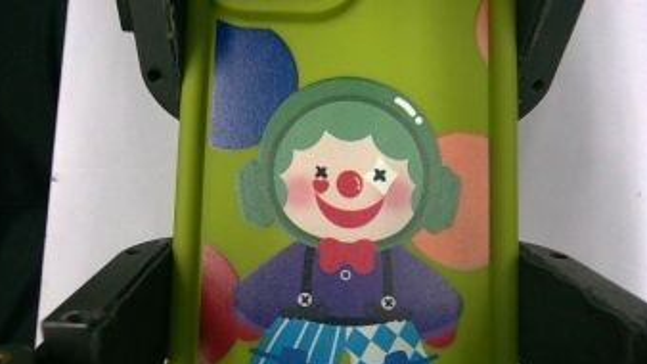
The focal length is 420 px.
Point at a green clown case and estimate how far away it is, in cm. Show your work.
Position in the image: (343, 340)
Edge pixels: (175, 229), (515, 229)
Apparent size = 515 - 175 = 340 px
Actual size ≈ 6.5 cm
Depth = focal length × actual size / apparent size = 420 × 6.5 / 340 = 8.0 cm
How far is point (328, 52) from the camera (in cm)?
8.4
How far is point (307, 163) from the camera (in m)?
0.083
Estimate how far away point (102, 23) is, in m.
0.194
